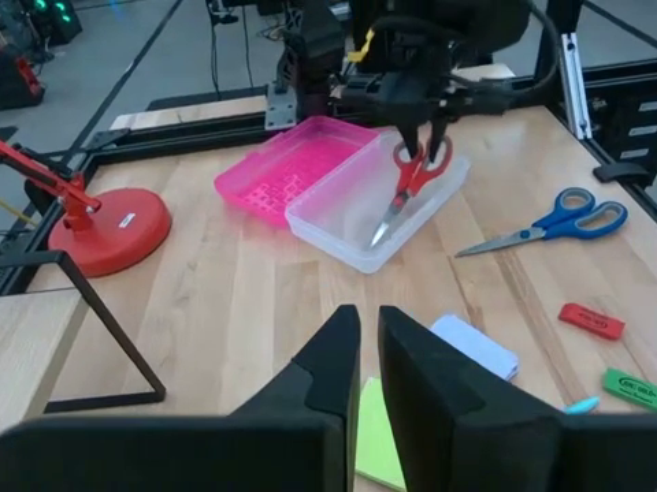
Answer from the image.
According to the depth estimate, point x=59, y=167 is 0.502 m from the camera.
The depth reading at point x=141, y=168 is 0.693 m.
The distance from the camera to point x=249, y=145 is 0.704 m.
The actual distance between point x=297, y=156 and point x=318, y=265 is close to 0.223 m.
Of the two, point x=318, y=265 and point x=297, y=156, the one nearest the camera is point x=318, y=265.
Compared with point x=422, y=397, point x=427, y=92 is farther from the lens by 0.339 m.
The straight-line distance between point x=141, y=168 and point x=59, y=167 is 0.194 m.
